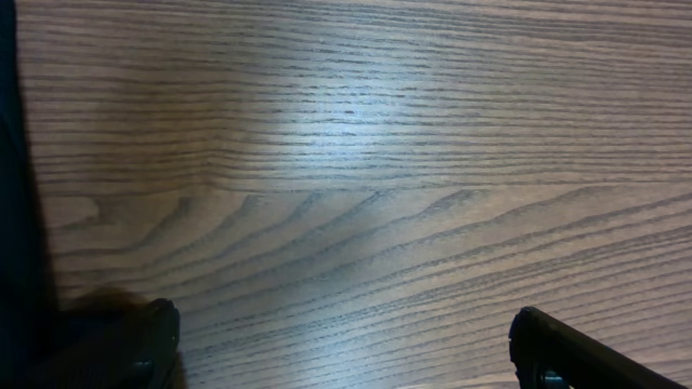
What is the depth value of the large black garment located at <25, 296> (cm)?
~14.4 centimetres
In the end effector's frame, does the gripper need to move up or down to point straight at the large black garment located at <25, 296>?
down
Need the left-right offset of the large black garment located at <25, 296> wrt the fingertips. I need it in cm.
left 13.2 centimetres
